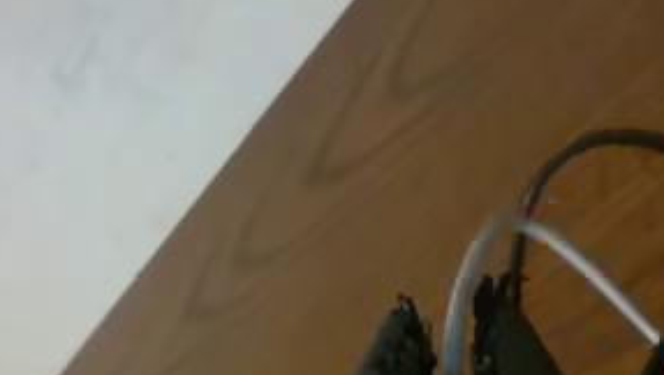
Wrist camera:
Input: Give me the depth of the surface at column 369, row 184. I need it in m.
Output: 0.456 m.
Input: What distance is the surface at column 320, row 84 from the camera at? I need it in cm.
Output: 54.2 cm.
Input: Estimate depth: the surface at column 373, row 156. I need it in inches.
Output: 18.2 in.
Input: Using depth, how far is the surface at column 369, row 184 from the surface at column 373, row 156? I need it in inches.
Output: 0.7 in.
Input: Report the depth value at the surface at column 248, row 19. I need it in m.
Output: 0.537 m.
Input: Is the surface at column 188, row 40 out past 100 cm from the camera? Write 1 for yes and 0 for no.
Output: 0
